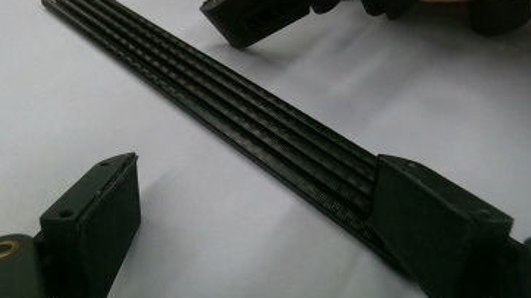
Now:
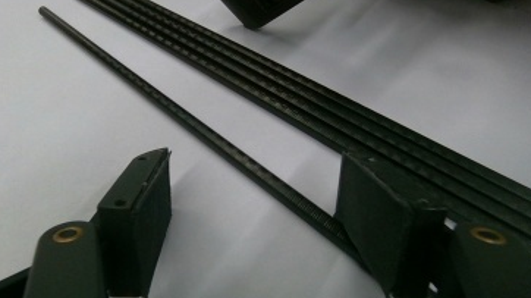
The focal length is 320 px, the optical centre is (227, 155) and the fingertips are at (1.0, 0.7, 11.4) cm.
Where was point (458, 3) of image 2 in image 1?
[450, 35]
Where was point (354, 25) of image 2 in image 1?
[343, 51]
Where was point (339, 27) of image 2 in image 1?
[328, 51]
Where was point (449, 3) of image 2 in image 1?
[441, 34]
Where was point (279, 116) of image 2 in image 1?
[257, 146]
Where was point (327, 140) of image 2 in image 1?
[306, 174]
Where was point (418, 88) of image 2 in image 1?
[405, 122]
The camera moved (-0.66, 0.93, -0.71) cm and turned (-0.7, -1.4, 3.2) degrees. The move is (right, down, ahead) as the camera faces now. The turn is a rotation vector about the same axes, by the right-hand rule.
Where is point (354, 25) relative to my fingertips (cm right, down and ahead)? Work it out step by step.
Same point in image 1: (343, 51)
Lens distortion: small
With the camera's turn undone = (343, 51) rotated by (0.7, 1.4, -3.2) degrees = (346, 39)
Disparity in y = 39 - 25 = 14 px
Pixels from centre = 39 - 155 = -116 px
Depth = (focal length * move down - pixels from centre * move ahead) / disparity = (320 * 0.93 - (-116) * (-0.71)) / 14 = (297.6 - 82.36) / 14 = 215.24 / 14 = 15.4 cm
Right of the camera = (x - centre x) * depth / focal length = (354 - 227) * 15.4 / 320 = 6.1 cm
Down from the camera = (y - centre y) * depth / focal length = (25 - 155) * 15.4 / 320 = -6.3 cm
From the fingertips = (right, down, depth) - fingertips = (6.1, -6.3, 15.4) - (1.0, 0.7, 11.4) = (5.1, -7.0, 4.0) cm
Between the fingers? no
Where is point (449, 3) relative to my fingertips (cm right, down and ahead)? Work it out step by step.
Same point in image 1: (441, 34)
Lens distortion: small
With the camera's turn undone = (441, 34) rotated by (0.7, 1.4, -3.2) degrees = (446, 15)
Disparity in y = 15 - 3 = 12 px
Pixels from centre = 15 - 155 = -140 px
Depth = (focal length * move down - pixels from centre * move ahead) / disparity = (320 * 0.93 - (-140) * (-0.71)) / 12 = (297.6 - 99.4) / 12 = 198.2 / 12 = 16.5 cm
Right of the camera ≈ 11.6 cm
Down from the camera ≈ -8.0 cm
From the fingertips = (right, down, depth) - fingertips = (11.6, -8.0, 16.5) - (1.0, 0.7, 11.4) = (10.6, -8.7, 5.1) cm
Between the fingers? no
